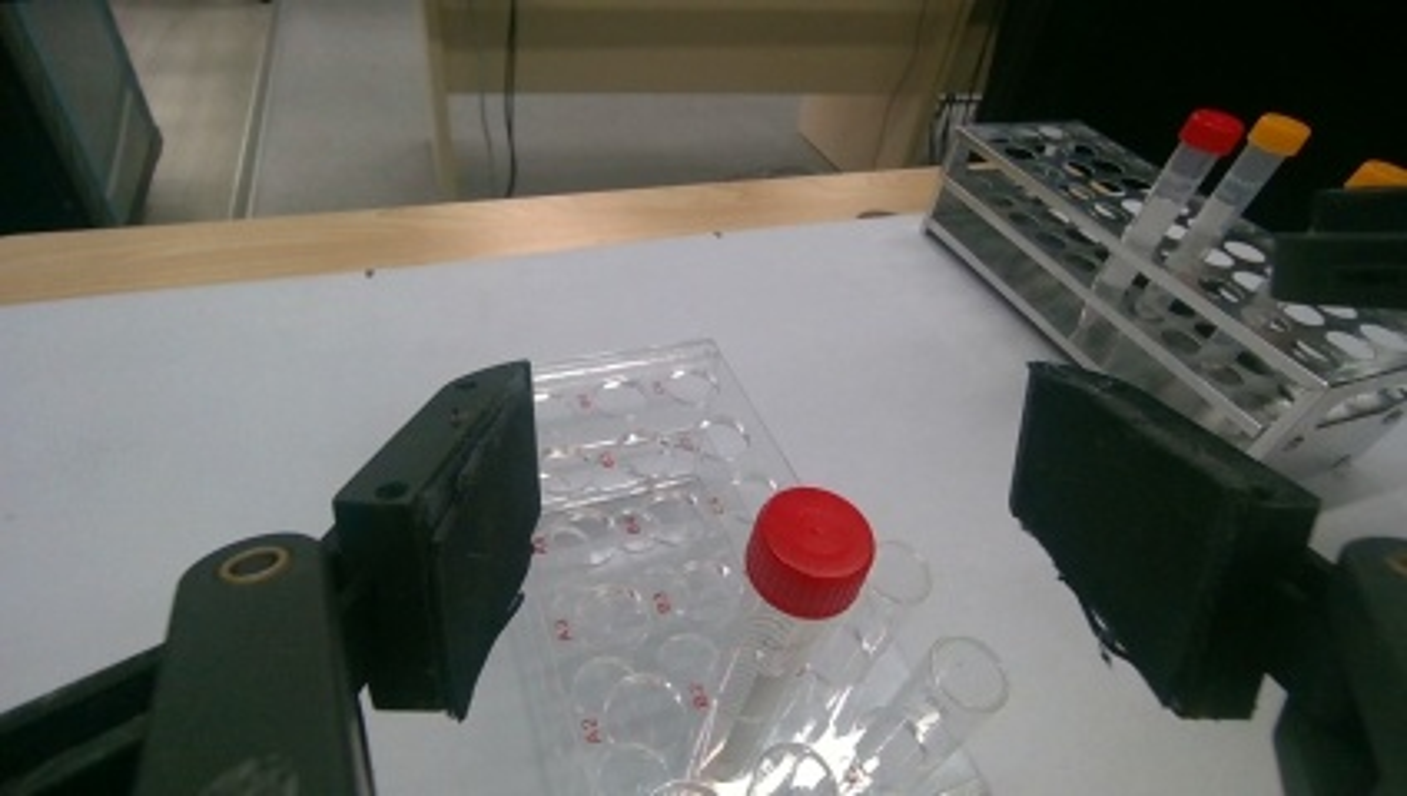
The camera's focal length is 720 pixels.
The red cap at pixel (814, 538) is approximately 2.0 centimetres in width.
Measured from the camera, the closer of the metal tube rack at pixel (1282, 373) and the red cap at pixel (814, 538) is the red cap.
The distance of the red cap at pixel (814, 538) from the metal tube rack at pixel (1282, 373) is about 28.5 centimetres.
